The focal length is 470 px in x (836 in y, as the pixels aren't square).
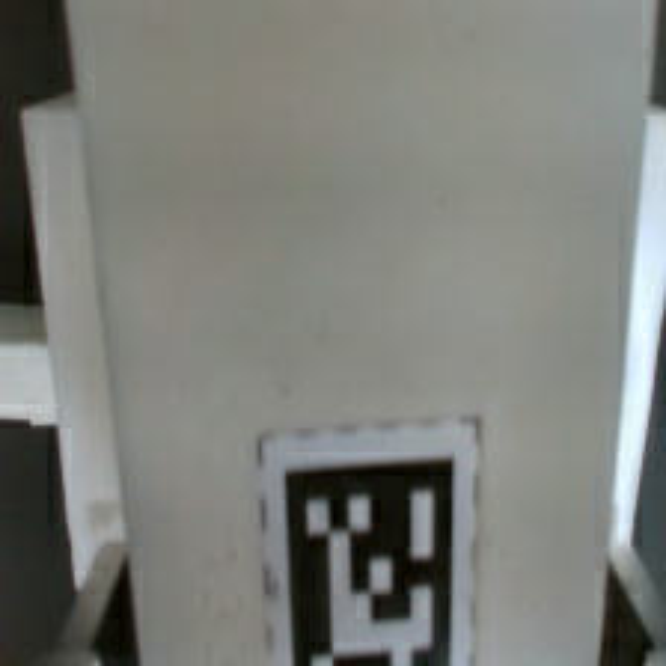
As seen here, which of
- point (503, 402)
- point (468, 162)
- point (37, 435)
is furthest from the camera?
point (37, 435)

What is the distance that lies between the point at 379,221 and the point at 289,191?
0.018 meters

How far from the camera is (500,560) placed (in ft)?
0.280

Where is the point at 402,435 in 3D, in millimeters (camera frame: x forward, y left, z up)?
(80, -11, -10)

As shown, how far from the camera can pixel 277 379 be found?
0.077 m

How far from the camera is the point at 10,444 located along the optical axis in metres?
0.234

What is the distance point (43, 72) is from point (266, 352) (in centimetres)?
18.8

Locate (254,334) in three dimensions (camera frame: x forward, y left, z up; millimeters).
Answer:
(76, 14, -1)

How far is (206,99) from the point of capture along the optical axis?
0.069 m

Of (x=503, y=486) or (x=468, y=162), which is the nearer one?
(x=468, y=162)

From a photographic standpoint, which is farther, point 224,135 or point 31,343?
point 31,343

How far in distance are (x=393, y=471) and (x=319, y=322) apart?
0.020 meters

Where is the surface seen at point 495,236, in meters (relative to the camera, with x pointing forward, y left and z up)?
(0.060, -0.020, 0.007)

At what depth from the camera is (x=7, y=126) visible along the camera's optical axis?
21.1 centimetres

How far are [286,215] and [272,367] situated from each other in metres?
0.014

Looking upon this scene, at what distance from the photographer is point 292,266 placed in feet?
0.246

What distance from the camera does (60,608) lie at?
0.254 m

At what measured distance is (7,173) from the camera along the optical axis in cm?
21.4

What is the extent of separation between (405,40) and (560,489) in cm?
5.4

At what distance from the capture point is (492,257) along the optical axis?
0.061m

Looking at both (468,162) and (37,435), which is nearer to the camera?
(468,162)

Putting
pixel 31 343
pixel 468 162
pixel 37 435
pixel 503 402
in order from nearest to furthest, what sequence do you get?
pixel 468 162, pixel 503 402, pixel 31 343, pixel 37 435
